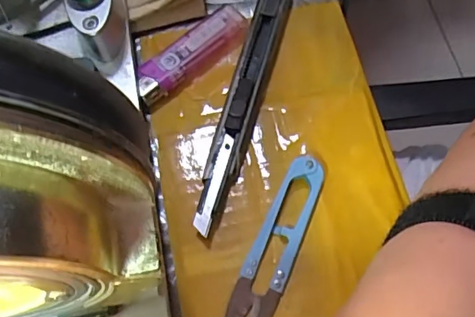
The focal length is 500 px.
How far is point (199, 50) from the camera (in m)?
0.285
